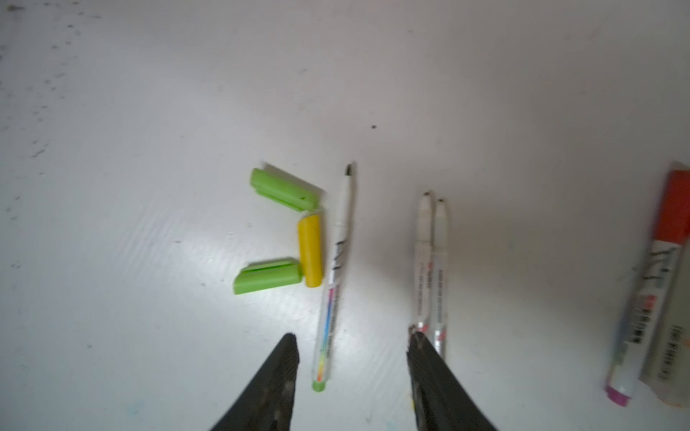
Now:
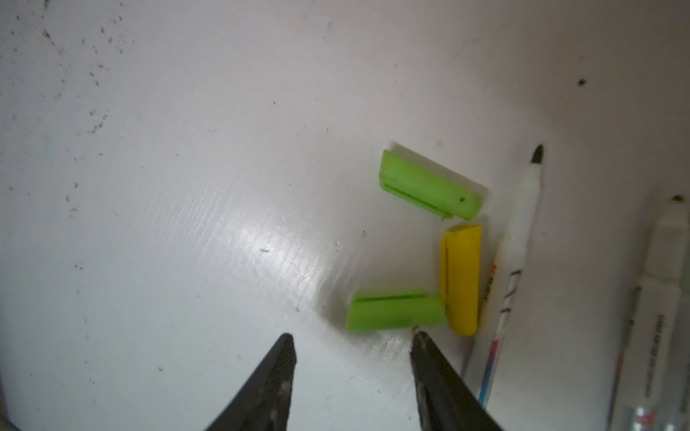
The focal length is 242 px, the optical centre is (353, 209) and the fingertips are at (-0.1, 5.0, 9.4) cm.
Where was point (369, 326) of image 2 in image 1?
[253, 289]
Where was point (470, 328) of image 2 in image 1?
[316, 283]
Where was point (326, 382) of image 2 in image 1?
[227, 338]
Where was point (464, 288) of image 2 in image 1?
[310, 256]
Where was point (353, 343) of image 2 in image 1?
[244, 305]
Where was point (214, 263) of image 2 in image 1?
[137, 254]
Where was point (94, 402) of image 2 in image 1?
[24, 386]
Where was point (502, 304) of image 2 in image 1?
[332, 264]
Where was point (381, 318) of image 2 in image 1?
[260, 282]
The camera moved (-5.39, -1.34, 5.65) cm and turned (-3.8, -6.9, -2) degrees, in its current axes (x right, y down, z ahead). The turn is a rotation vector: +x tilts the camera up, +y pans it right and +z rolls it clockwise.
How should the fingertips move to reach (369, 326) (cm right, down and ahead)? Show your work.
In image 1: (253, 289)
Lens distortion: small
With the camera's turn undone = (253, 289) rotated by (3.8, 6.9, 2) degrees = (285, 266)
Parallax in x = 285 − 369 = -84 px
Pixels from centre = 285 − 353 = -68 px
Depth = (focal length × move right − pixels from centre × move ahead) / parallax = (242 × (-5.39) − (-68) × 5.65) / (-84) = (-1304.38 − (-384.2)) / (-84) = -920.18 / (-84) = 11.0 cm
Right of the camera ≈ 0.7 cm
Down from the camera ≈ 5.0 cm
From the fingertips = (right, down, depth) − fingertips = (0.7, 5.0, 11.0) − (-0.1, 5.0, 9.4) = (0.8, 0.0, 1.6) cm
Between the fingers? maybe
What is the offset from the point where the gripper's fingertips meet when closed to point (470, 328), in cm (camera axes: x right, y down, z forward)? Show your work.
In image 1: (316, 283)
Lens distortion: small
With the camera's turn undone = (316, 283) rotated by (3.8, 6.9, 2) degrees = (344, 264)
Parallax in x = 344 − 470 = -126 px
Pixels from centre = 344 − 353 = -9 px
Depth = (focal length × move right − pixels from centre × move ahead) / parallax = (242 × (-5.39) − (-9) × 5.65) / (-126) = (-1304.38 − (-50.85)) / (-126) = -1253.53 / (-126) = 9.9 cm
Right of the camera ≈ 4.8 cm
Down from the camera ≈ 4.6 cm
From the fingertips = (right, down, depth) − fingertips = (4.8, 4.6, 9.9) − (-0.1, 5.0, 9.4) = (4.9, -0.4, 0.5) cm
Between the fingers? maybe
